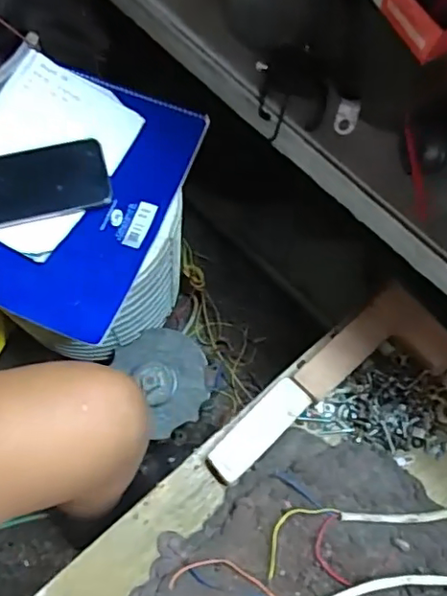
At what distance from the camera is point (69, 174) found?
2.137 ft

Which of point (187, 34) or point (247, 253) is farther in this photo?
point (247, 253)

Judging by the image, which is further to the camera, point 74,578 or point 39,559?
point 39,559

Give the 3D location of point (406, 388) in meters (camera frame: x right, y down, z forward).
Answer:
(0.191, 0.096, 0.599)

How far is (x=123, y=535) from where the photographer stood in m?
0.57

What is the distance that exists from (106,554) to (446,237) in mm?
479

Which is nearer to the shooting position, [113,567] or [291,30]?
[113,567]

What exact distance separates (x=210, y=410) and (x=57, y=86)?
53.5 centimetres

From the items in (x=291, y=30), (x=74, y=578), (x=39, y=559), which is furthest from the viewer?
(x=39, y=559)

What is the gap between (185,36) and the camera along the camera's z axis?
0.66m

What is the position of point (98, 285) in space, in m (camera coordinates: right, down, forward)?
(-0.138, -0.013, 0.627)

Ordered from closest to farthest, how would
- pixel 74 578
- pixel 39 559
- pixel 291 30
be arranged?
pixel 74 578 < pixel 291 30 < pixel 39 559

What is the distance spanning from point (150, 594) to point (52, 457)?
0.691 ft

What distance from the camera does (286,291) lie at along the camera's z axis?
3.189ft

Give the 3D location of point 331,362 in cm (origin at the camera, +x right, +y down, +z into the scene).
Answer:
(11.6, 7.1, 61.5)

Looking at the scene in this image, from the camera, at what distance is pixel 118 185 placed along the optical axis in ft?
2.22

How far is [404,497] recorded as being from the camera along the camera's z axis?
0.58 meters

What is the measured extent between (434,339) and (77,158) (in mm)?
444

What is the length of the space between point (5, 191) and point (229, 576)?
482 millimetres

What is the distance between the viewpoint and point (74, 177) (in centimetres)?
65.1

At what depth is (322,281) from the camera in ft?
3.12

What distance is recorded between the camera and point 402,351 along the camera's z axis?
0.63 m

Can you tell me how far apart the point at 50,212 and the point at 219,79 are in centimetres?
24.0
